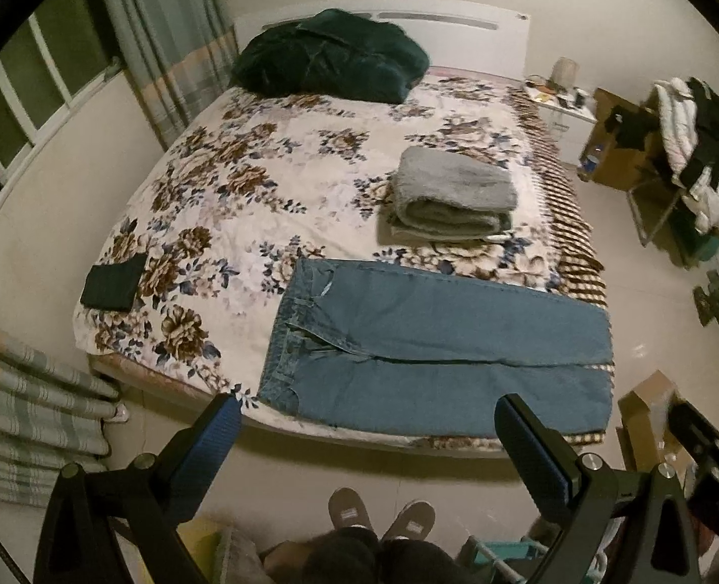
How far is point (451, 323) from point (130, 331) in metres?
0.833

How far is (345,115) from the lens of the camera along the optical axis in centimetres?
109.2

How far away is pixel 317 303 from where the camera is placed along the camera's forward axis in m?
0.677

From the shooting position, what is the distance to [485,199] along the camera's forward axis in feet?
2.019

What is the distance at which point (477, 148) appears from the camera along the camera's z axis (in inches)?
36.92

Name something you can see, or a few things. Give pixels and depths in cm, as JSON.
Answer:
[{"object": "dark green quilt", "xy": [328, 56], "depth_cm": 108.9}, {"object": "flowered bed", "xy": [242, 199], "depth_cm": 87.1}, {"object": "folded grey blanket", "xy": [457, 192], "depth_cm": 62.4}]

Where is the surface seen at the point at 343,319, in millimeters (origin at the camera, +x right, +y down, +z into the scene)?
(-33, 58, 656)

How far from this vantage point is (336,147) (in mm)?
970

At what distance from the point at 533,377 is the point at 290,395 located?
0.506m

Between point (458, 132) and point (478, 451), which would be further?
point (458, 132)

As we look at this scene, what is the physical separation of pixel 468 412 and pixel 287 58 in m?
1.501

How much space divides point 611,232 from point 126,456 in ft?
8.868

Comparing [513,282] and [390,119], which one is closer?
[513,282]

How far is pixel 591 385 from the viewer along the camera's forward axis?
538 millimetres

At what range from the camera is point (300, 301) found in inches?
26.90

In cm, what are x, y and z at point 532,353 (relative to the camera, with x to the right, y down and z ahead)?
(36.5, 12.8, 58.5)

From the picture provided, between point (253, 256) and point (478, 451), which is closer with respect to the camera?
point (478, 451)

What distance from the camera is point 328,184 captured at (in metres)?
0.874
